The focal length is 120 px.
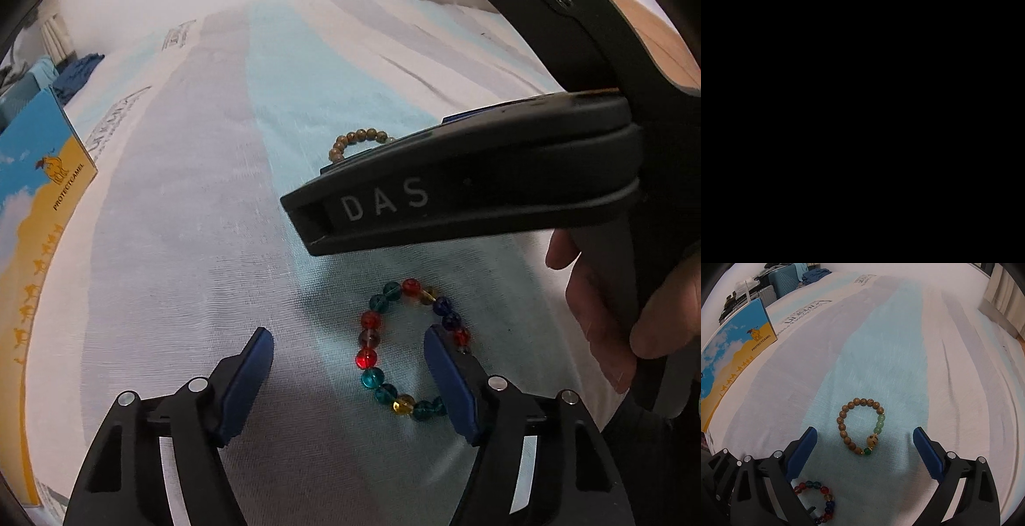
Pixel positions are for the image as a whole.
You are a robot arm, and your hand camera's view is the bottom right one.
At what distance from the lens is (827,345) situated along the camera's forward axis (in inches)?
8.11

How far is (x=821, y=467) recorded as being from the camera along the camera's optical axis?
0.114 m

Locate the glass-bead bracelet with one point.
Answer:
(825, 490)

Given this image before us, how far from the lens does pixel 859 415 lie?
14.3cm

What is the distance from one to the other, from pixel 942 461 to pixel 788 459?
103mm

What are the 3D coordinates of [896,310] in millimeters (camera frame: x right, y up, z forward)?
(93, 266, 318)

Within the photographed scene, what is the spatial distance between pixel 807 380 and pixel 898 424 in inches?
5.38

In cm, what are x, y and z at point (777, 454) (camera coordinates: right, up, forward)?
(-6.1, -4.2, 6.3)

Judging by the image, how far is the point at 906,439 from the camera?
131 millimetres

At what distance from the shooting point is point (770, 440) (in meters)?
0.119

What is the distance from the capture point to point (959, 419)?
0.142 metres

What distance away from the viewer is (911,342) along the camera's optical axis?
0.735ft

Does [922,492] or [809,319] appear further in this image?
[809,319]

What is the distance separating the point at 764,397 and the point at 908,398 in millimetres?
214

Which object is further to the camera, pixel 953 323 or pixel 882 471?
pixel 953 323

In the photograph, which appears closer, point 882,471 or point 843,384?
point 882,471

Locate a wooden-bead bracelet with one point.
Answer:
(842, 413)

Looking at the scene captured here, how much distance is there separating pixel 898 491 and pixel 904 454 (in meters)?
0.045

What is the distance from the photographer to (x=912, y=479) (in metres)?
0.108
